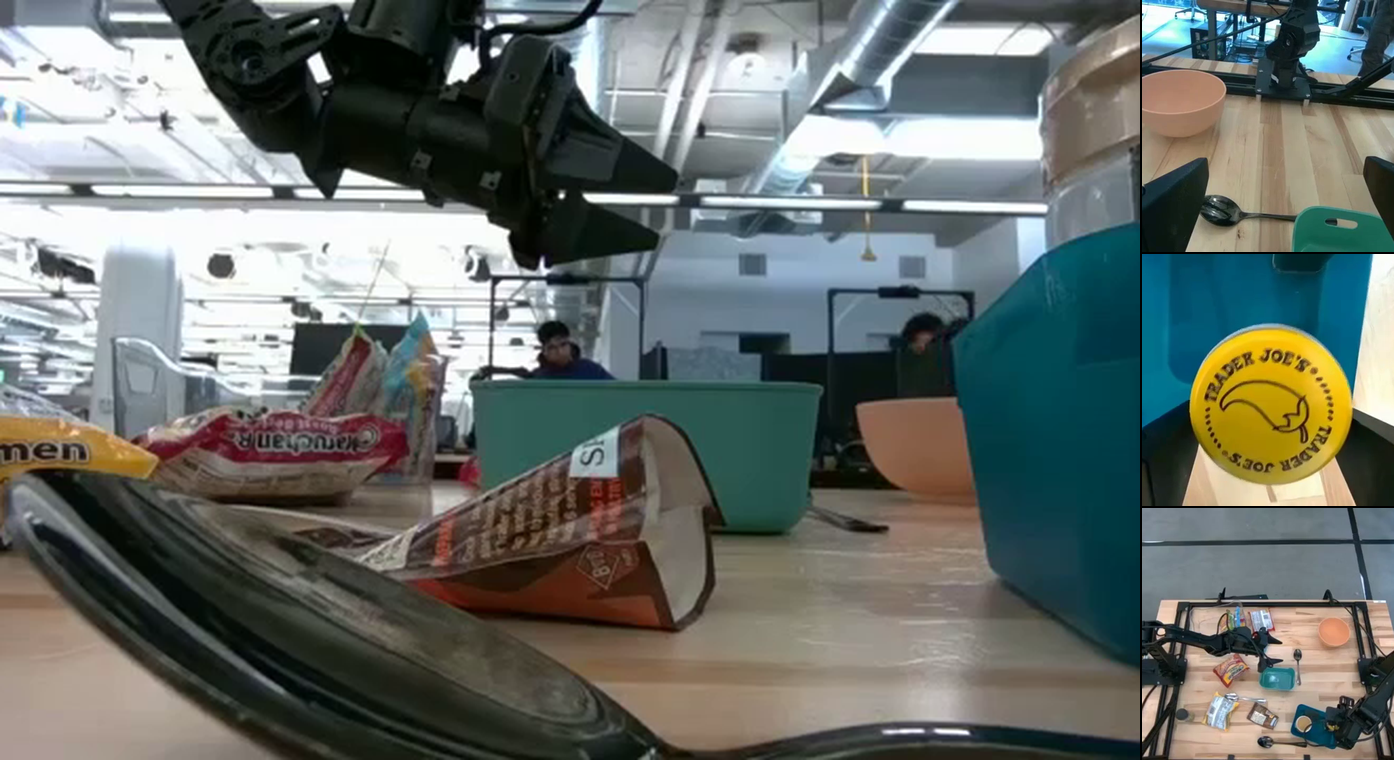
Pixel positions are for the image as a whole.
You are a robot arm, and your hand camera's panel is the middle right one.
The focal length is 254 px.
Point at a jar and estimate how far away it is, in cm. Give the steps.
Location: (1270, 410)
Edges: (1213, 348), (1327, 463)
Apparent size = √((1327 - 1213)² + (463 - 348)²) = 162 px
Physical size ≈ 4.8 cm
Depth = focal length · physical size / apparent size = 254 · 4.8 / 162 = 7.5 cm
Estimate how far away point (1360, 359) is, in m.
0.172
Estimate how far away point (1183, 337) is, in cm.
18.5
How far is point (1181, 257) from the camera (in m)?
0.174
